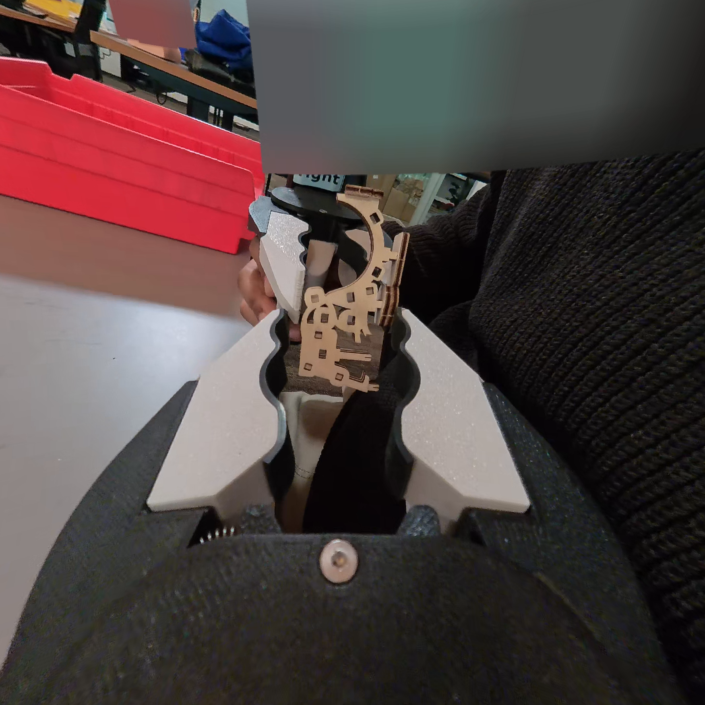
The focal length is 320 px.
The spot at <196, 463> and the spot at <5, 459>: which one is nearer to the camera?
spot at <196, 463>
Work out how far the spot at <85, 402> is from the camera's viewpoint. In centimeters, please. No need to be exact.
19
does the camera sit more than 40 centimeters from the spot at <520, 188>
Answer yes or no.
no
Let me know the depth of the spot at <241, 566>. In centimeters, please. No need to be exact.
5
